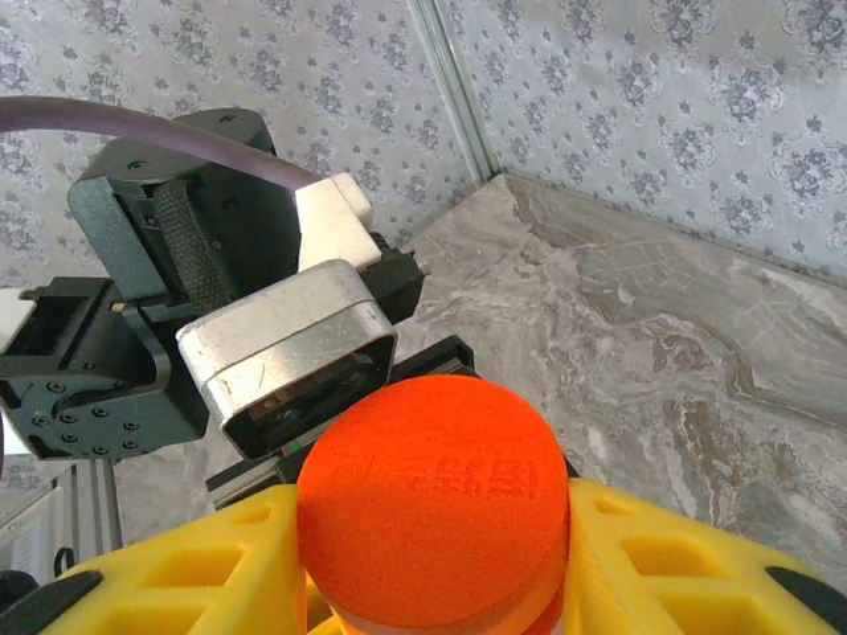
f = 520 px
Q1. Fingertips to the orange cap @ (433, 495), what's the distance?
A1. about 12 mm

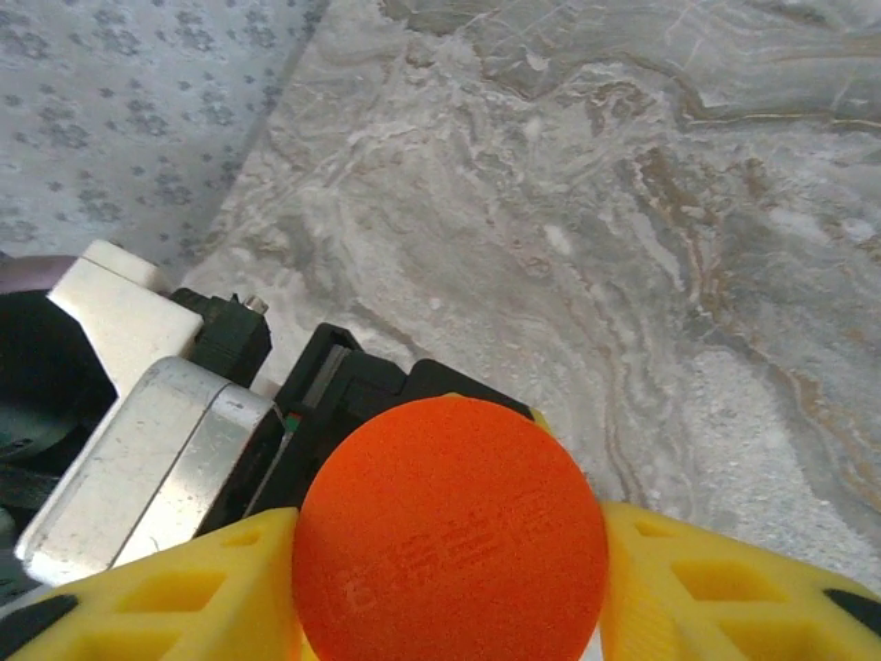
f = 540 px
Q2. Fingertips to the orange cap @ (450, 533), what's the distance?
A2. about 13 mm

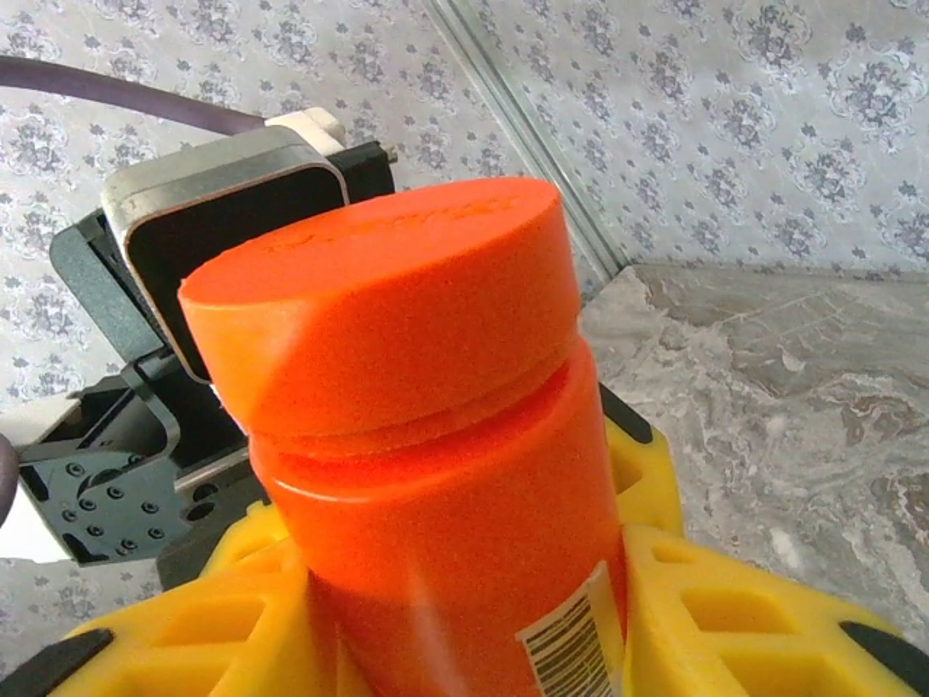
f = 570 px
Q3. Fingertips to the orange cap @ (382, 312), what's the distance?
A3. about 56 mm

